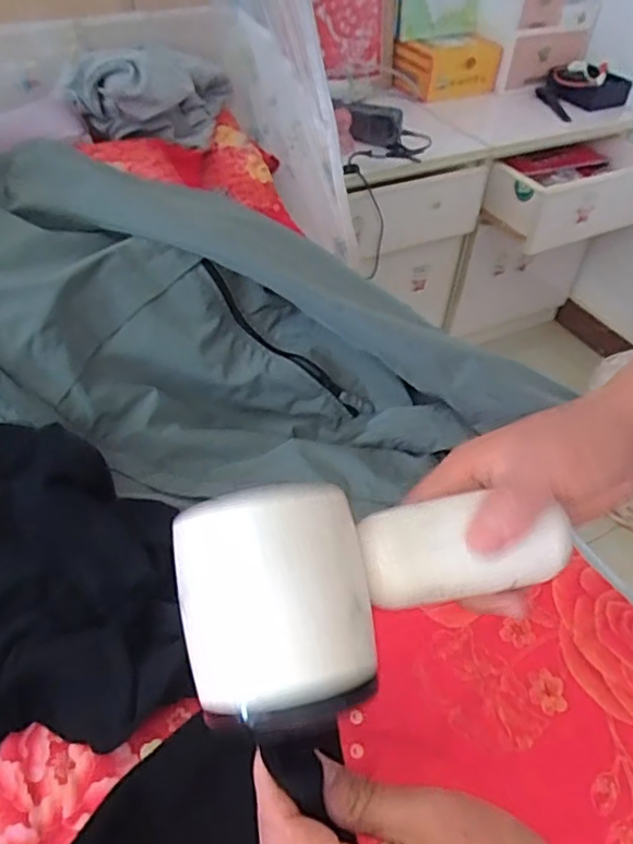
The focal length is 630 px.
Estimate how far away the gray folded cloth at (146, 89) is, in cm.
89.6
